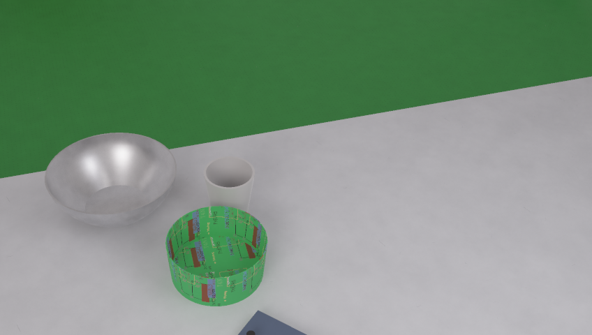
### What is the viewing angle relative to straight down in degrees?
51

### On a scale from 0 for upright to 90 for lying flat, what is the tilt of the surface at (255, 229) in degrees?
4

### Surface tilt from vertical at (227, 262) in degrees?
90

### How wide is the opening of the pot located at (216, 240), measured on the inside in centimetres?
12.2

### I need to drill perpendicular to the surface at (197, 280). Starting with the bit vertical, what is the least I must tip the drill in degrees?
87

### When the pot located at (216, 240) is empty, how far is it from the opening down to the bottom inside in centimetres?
5.0

